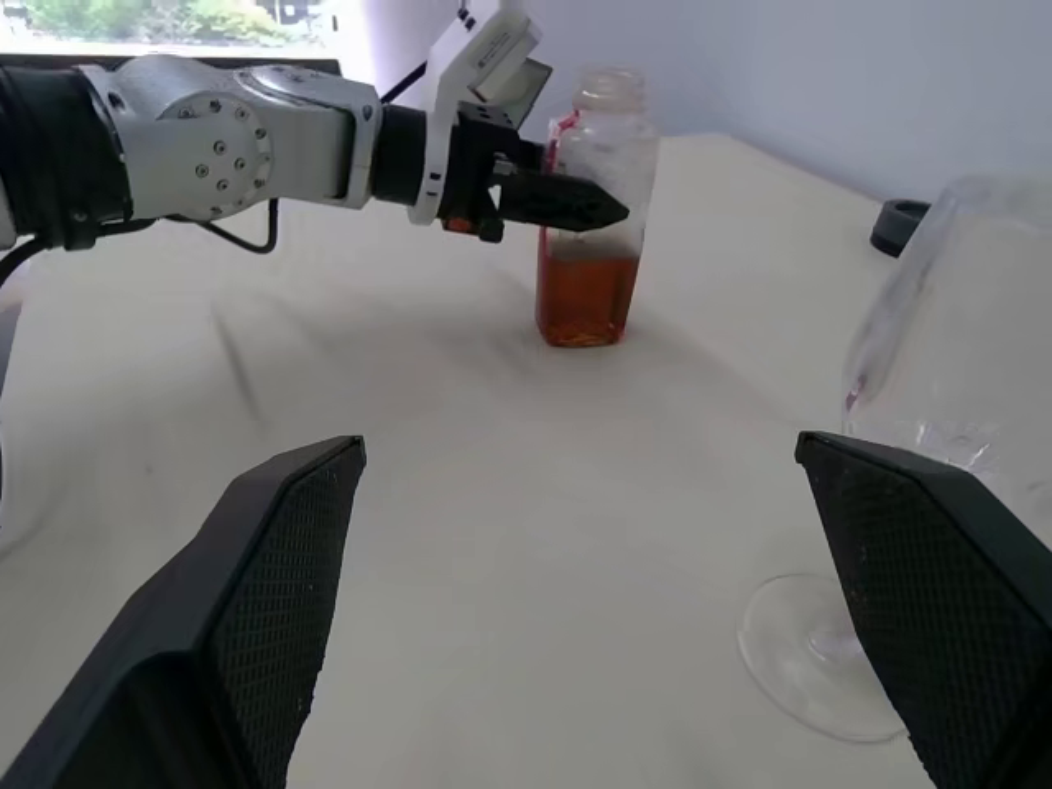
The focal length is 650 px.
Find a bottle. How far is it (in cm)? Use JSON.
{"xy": [604, 143], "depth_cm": 32.4}
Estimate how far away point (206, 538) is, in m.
0.067
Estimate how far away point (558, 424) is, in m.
0.337
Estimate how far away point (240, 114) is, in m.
0.291
